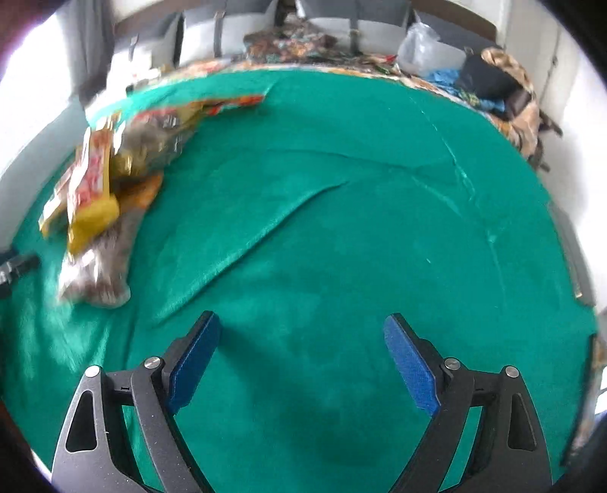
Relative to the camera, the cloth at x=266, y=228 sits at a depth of 15.2cm.
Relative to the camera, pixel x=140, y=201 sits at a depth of 15.8cm.
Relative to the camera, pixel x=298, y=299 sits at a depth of 12.6cm.
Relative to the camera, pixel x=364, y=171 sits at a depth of 18.8cm.
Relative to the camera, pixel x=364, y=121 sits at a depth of 24.8cm.
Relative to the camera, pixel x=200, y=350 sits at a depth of 8.7cm.
